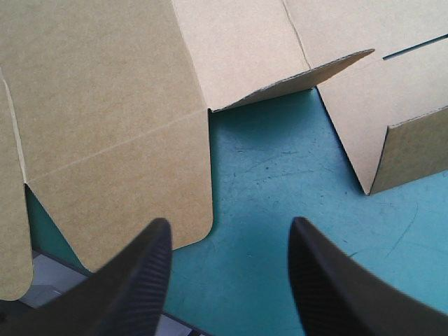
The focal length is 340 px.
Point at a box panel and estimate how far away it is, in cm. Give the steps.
Pixel: (105, 91)
Edge pixels: (20, 141), (203, 99)
Apparent size = sqrt((203 - 20)^2 + (141 - 99)^2) = 188 px
Physical size: about 17.1 cm
Depth = focal length * physical size / apparent size = 340 * 17.1 / 188 = 30.9 cm
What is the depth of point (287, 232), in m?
0.286
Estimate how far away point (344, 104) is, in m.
0.298
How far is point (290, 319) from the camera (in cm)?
27.5
